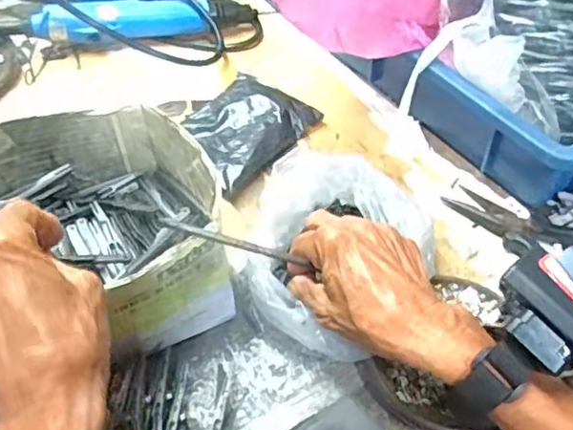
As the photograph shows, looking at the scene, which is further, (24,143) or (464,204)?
(464,204)

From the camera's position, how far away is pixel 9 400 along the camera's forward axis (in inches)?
9.88

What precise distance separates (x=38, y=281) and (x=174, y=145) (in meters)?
0.180

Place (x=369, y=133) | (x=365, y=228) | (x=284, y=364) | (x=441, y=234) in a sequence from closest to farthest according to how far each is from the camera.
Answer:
(x=365, y=228), (x=284, y=364), (x=441, y=234), (x=369, y=133)

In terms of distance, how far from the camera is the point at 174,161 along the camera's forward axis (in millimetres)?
437

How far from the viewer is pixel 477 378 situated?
30.6cm

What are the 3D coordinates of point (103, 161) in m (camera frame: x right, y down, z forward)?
(-0.127, -0.038, 0.452)

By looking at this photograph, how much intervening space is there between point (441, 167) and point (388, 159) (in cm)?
4.8

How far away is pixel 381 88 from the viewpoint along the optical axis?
0.588 meters

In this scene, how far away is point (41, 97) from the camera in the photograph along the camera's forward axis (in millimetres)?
567

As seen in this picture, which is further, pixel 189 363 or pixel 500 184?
pixel 500 184

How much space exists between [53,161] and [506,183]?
1.162 ft

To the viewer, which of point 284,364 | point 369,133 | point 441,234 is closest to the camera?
point 284,364

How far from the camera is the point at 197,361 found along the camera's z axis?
0.405 metres

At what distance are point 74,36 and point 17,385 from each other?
43.3 cm

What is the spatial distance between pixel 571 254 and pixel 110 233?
334 millimetres

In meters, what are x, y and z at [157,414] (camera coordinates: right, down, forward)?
(-0.072, 0.112, 0.360)

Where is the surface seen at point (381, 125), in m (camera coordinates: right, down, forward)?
(0.088, -0.082, 0.568)

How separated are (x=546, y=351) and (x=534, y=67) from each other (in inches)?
11.39

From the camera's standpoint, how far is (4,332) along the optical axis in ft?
0.838

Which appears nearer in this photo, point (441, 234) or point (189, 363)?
point (189, 363)

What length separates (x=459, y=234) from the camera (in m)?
0.481

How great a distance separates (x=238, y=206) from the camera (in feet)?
1.637
